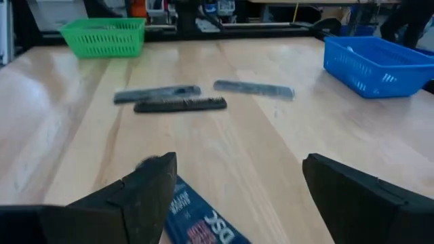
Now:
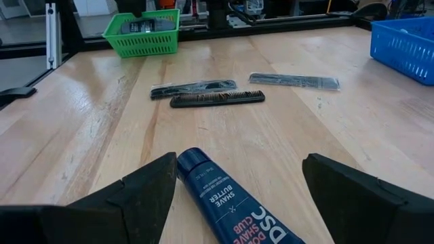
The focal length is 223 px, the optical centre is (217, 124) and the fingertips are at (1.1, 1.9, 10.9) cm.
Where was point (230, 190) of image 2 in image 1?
[186, 197]
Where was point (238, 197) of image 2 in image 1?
[193, 203]
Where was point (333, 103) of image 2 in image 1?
[287, 112]
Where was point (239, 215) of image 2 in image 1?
[192, 219]
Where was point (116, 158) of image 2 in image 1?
[75, 165]
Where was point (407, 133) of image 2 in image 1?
[346, 141]
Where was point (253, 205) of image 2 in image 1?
[207, 210]
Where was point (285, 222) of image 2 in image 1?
[235, 225]
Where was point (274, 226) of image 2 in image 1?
[225, 228]
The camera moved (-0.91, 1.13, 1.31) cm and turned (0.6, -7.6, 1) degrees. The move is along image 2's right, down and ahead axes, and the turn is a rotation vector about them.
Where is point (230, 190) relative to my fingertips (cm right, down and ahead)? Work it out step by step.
Match in image 1: (186, 197)
Lens distortion: small
With the camera's turn undone = (186, 197) rotated by (-0.6, 7.6, -1) degrees = (217, 199)
Shift in x = 217 - 230 = -13 px
Pixels from centre = 217 - 217 = 0 px
Depth = (focal length * move right - pixels from centre * move ahead) / shift = (223 * (-0.91) - 0 * 1.31) / (-13) = (-202.93 - 0) / (-13) = -202.93 / (-13) = 15.6 cm
Right of the camera = (x - centre x) * depth / focal length = (230 - 217) * 15.6 / 223 = 0.9 cm
Down from the camera = (y - centre y) * depth / focal length = (190 - 124) * 15.6 / 223 = 4.6 cm
Offset = (right, down, depth) - fingertips = (0.9, 4.6, 15.6) - (1.1, 1.9, 10.9) = (-0.2, 2.7, 4.7) cm
Would the fingertips close on that exact spot? no
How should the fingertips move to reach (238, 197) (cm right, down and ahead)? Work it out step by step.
Match in image 1: (193, 203)
Lens distortion: small
With the camera's turn undone = (193, 203) rotated by (-0.6, 7.6, -1) degrees = (224, 205)
Shift in x = 224 - 238 = -14 px
Pixels from centre = 224 - 217 = 7 px
Depth = (focal length * move right - pixels from centre * move ahead) / shift = (223 * (-0.91) - 7 * 1.31) / (-14) = (-202.93 - 9.17) / (-14) = -212.1 / (-14) = 15.2 cm
Right of the camera = (x - centre x) * depth / focal length = (238 - 217) * 15.2 / 223 = 1.4 cm
Down from the camera = (y - centre y) * depth / focal length = (197 - 124) * 15.2 / 223 = 5.0 cm
Offset = (right, down, depth) - fingertips = (1.4, 5.0, 15.2) - (1.1, 1.9, 10.9) = (0.3, 3.1, 4.3) cm
Would the fingertips close on that exact spot? no
